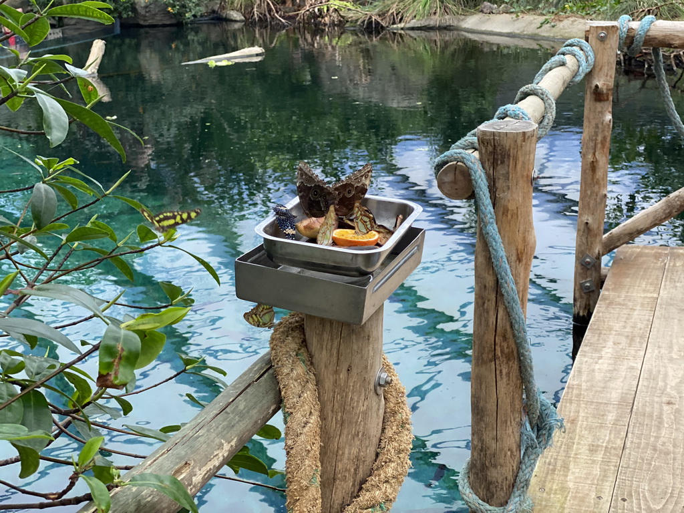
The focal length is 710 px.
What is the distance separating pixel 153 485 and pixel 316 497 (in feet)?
1.51

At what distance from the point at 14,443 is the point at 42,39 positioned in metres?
0.62

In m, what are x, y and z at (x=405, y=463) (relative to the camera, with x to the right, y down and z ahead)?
(0.13, 0.42, 1.43)

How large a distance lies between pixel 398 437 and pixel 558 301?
9.20 ft

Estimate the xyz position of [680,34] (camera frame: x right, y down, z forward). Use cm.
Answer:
(138, -91, 289)

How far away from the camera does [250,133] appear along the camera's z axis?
7.71 meters

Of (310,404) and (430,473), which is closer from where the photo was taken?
(310,404)

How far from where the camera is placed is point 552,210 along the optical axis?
5238mm

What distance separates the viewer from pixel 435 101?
8.84 meters

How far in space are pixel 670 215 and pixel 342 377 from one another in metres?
2.44

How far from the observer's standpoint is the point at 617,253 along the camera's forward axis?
11.3ft

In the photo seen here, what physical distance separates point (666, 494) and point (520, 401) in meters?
0.46

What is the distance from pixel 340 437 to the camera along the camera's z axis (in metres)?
1.38

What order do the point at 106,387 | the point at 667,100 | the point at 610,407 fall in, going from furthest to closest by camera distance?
the point at 667,100 → the point at 610,407 → the point at 106,387

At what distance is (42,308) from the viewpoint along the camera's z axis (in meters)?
4.08

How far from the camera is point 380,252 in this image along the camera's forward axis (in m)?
1.20

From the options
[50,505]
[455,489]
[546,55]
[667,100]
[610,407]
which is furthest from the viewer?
[546,55]

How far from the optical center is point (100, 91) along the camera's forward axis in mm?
9555

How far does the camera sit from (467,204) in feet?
18.3

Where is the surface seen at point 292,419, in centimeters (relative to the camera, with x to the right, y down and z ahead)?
(-9, 30, 130)

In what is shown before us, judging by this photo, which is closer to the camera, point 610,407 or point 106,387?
point 106,387

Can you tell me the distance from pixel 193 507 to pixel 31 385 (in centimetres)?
29

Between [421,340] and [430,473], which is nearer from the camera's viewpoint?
[430,473]
